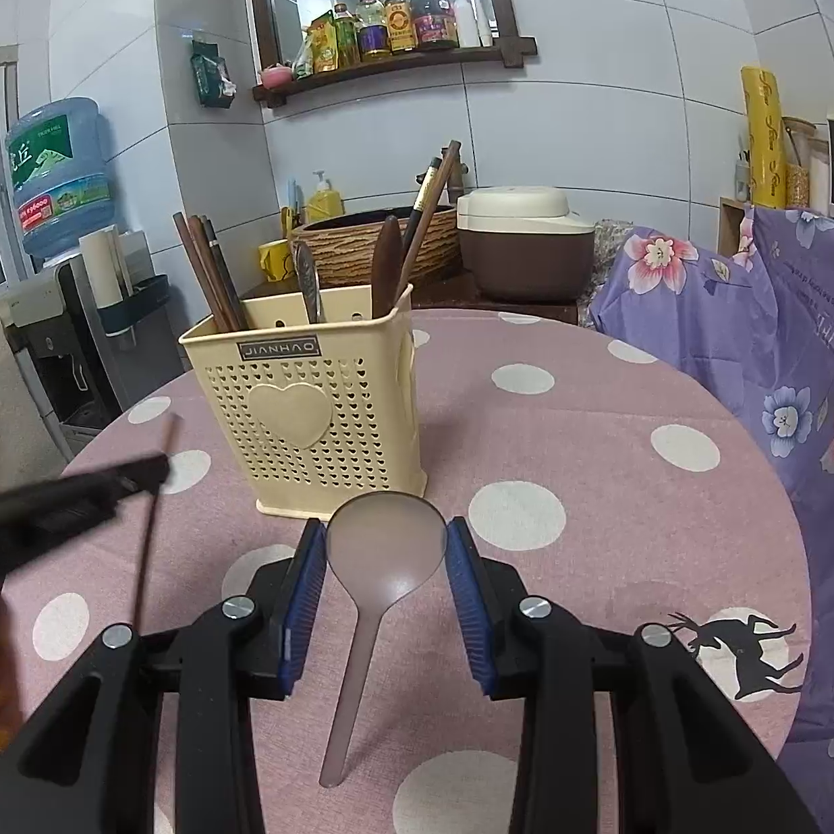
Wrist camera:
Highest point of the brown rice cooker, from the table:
18.4 cm
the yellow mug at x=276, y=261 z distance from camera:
104.5 cm
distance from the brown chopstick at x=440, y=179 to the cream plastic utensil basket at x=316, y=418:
17.2 cm
